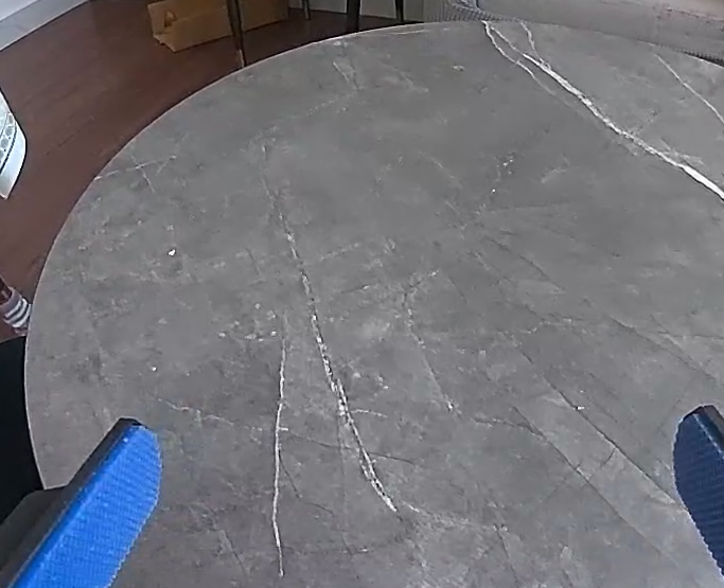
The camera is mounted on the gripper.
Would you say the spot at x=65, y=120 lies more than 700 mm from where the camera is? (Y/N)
Y
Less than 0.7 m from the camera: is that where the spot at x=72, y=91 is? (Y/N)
N
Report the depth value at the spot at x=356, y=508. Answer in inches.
I'd say 7.4 in.
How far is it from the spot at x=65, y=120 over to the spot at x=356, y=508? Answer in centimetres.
Somewhere around 153.8 cm.
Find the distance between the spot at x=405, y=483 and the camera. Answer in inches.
The depth is 7.7 in.
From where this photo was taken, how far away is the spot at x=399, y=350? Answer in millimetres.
234 mm or so.
